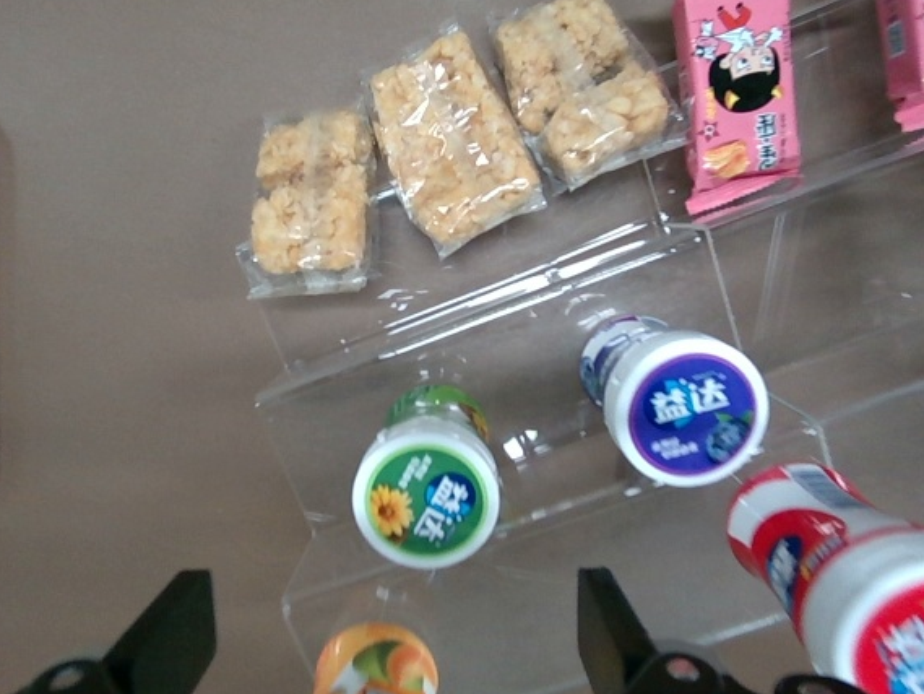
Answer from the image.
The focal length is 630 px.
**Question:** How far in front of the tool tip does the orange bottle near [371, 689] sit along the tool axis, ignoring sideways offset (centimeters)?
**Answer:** 5.9

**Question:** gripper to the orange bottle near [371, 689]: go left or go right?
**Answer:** left

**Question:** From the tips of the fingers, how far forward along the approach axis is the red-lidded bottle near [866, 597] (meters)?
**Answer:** 0.010

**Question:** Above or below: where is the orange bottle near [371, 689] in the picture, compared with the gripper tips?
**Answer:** below

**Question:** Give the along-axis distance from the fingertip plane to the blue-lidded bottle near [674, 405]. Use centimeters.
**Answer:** 6.9

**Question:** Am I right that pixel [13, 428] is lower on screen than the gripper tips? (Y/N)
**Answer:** N

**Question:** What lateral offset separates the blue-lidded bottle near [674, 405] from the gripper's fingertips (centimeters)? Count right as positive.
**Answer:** 9.1

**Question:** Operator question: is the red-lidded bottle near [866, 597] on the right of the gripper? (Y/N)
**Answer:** Y

